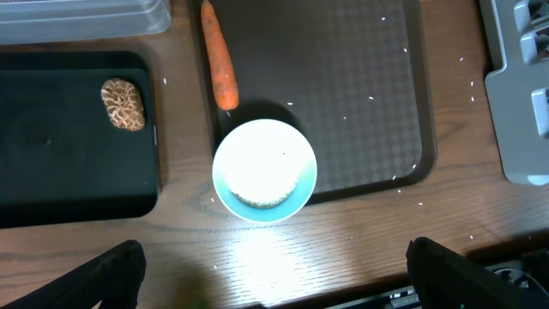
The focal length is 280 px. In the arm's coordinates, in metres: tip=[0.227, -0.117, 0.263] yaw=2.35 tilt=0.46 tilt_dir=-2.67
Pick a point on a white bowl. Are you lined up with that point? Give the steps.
White bowl: pixel (266, 142)
Going straight down, the gripper lands at: (244, 176)
Gap right in the picture ≈ 0.027 m
Gap up in the picture ≈ 0.044 m
Picture right, in the arm's axes = (cos(yaw), sin(yaw)) = (cos(2.35), sin(2.35)) = (-0.703, 0.711)
Picture up, in the arm's axes = (-sin(yaw), cos(yaw)) = (-0.711, -0.703)
Move = gap right × picture right + gap up × picture up = 0.027 × (-0.703, 0.711) + 0.044 × (-0.711, -0.703) = (-0.050, -0.012) m
Target = tip + move = (0.227, -0.117) + (-0.050, -0.012) = (0.177, -0.129) m
Length of the move = √((-0.050)² + (-0.012)²) = 0.051 m
Lined up (within 0.02 m)? 0.051 ≥ 0.02, so no
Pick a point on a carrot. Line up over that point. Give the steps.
Carrot: pixel (224, 80)
Going straight down, the gripper lands at: (244, 176)
Gap right in the picture ≈ -0.026 m
Gap up in the picture ≈ 0.116 m
Picture right, in the arm's axes = (cos(yaw), sin(yaw)) = (cos(2.35), sin(2.35)) = (-0.703, 0.711)
Picture up, in the arm's axes = (-sin(yaw), cos(yaw)) = (-0.711, -0.703)
Move = gap right × picture right + gap up × picture up = -0.026 × (-0.703, 0.711) + 0.116 × (-0.711, -0.703) = (-0.064, -0.100) m
Target = tip + move = (0.227, -0.117) + (-0.064, -0.100) = (0.163, -0.217) m
Length of the move = √((-0.064)² + (-0.100)²) = 0.119 m
Lined up already (within 0.02 m)? 0.119 ≥ 0.02, so no
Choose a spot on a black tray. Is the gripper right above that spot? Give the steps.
Black tray: pixel (79, 166)
Going straight down, the gripper lands at: (244, 176)
Gap right in the picture ≈ -0.200 m
Gap up in the picture ≈ 0.011 m
Picture right, in the arm's axes = (cos(yaw), sin(yaw)) = (cos(2.35), sin(2.35)) = (-0.703, 0.711)
Picture up, in the arm's axes = (-sin(yaw), cos(yaw)) = (-0.711, -0.703)
Move = gap right × picture right + gap up × picture up = -0.200 × (-0.703, 0.711) + 0.011 × (-0.711, -0.703) = (0.133, -0.150) m
Target = tip + move = (0.227, -0.117) + (0.133, -0.150) = (0.360, -0.267) m
Length of the move = √(0.133² + (-0.150)²) = 0.200 m
Lined up (within 0.02 m)? 0.200 ≥ 0.02, so no
